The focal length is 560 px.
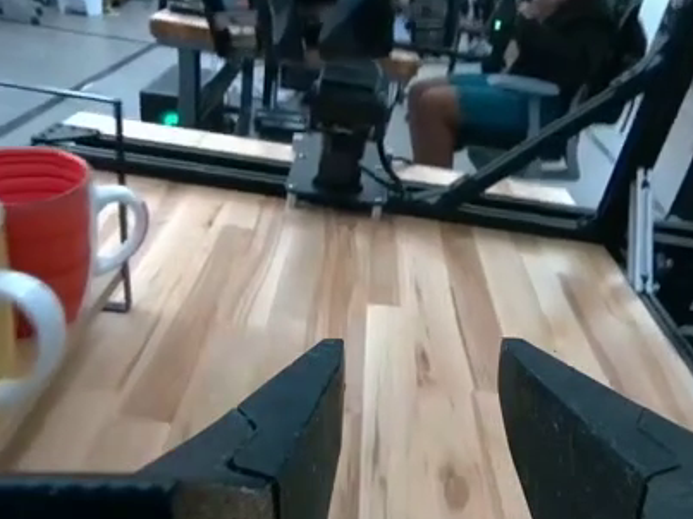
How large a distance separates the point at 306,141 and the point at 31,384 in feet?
2.022

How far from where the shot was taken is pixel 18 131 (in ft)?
10.159

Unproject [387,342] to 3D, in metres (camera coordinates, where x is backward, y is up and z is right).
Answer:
(-0.497, -0.075, 0.037)

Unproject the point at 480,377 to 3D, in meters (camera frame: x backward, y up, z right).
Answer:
(-0.473, -0.102, 0.116)

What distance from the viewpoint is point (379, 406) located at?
0.429 m

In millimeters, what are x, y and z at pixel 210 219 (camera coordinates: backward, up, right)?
(-648, 46, -154)

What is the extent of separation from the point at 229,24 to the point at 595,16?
73.34 inches

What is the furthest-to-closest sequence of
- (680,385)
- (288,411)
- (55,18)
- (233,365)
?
(55,18) → (680,385) → (233,365) → (288,411)

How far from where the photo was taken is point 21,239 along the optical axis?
33.8 centimetres

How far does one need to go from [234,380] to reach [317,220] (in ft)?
0.944

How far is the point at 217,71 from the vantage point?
6.540 feet

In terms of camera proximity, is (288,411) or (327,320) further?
(327,320)

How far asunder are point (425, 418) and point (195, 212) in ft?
1.226

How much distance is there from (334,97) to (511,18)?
1.613m

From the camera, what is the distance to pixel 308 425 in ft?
0.234

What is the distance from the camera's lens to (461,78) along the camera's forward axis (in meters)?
2.116

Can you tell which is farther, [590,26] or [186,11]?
[590,26]

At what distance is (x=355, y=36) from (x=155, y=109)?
199.8cm

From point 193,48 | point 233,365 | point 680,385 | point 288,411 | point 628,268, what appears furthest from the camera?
point 193,48

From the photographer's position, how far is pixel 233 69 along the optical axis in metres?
2.357

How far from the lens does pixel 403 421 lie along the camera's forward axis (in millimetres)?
419

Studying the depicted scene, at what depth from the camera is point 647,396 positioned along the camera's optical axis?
1.570 ft
